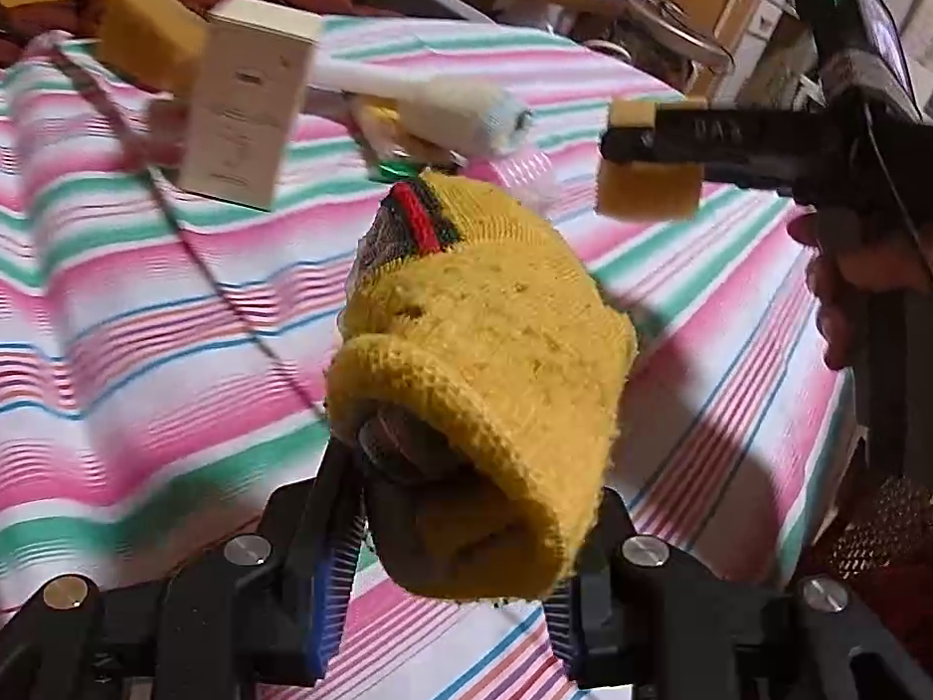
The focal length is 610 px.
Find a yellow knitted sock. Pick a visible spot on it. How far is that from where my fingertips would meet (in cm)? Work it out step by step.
Where the fingertips would meet: at (443, 431), depth: about 13.1 cm
Yellow knitted sock: at (476, 324), depth: about 8.4 cm
Ahead = object depth - fingertip depth = 8.4 - 13.1 = -4.7 cm
Right of the fingertips: about 0.5 cm
Down from the fingertips: about -2.8 cm
Total distance = sqrt(ahead^2 + right^2 + down^2) = sqrt((-4.7)^2 + 0.5^2 + (-2.8)^2) = 5.5 cm
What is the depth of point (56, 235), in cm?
24.4
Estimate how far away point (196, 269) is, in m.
0.253
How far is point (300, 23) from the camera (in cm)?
27.1
